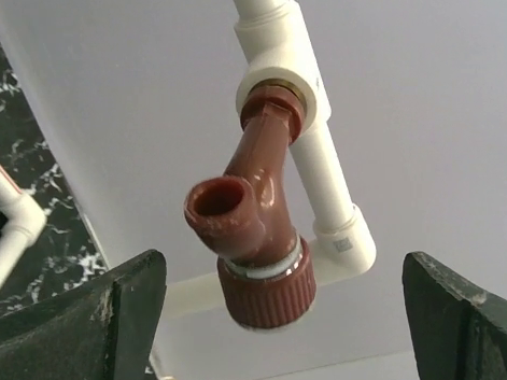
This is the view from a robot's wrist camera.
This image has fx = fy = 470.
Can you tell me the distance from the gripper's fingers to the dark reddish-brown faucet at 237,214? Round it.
Close to 0.03 meters.
